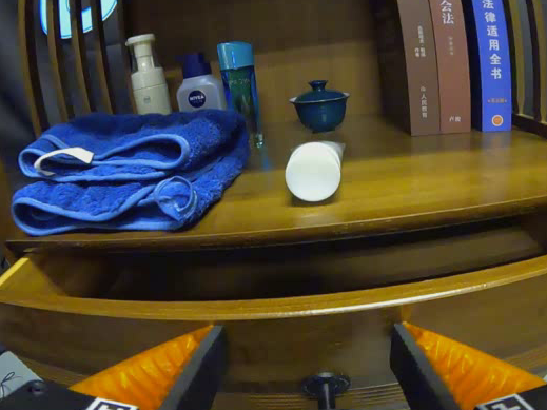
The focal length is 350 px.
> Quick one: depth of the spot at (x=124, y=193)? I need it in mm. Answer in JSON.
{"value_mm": 219}
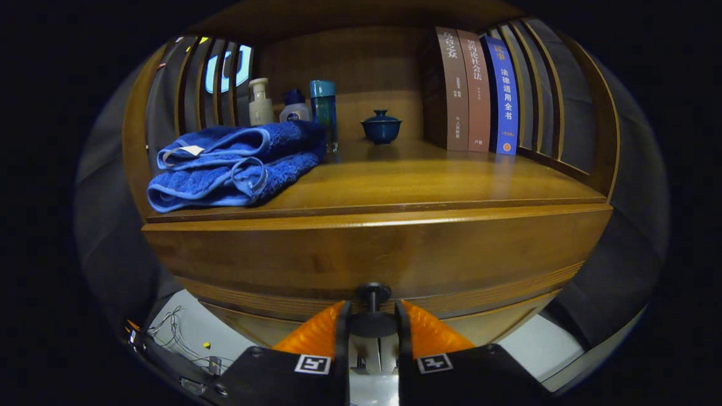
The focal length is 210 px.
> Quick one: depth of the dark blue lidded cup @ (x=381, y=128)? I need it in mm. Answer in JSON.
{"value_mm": 316}
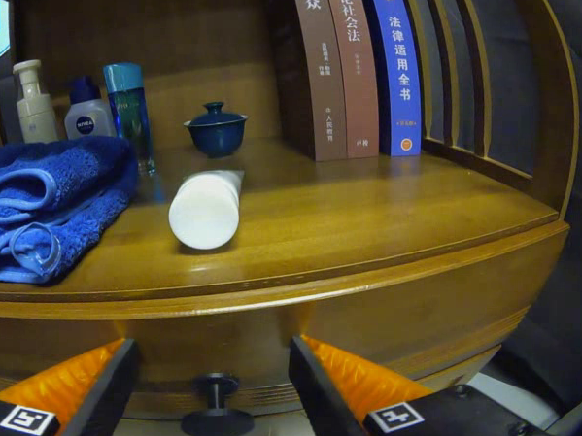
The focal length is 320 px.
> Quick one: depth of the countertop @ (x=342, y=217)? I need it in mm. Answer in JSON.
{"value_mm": 199}
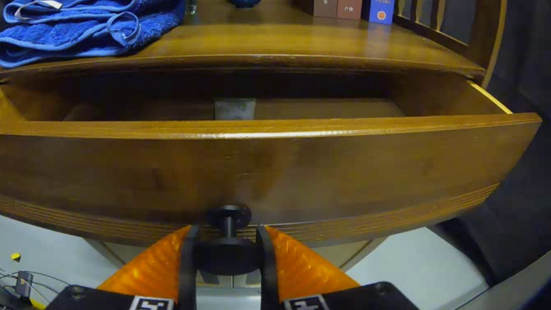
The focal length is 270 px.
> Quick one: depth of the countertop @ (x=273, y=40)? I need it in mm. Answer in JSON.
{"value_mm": 211}
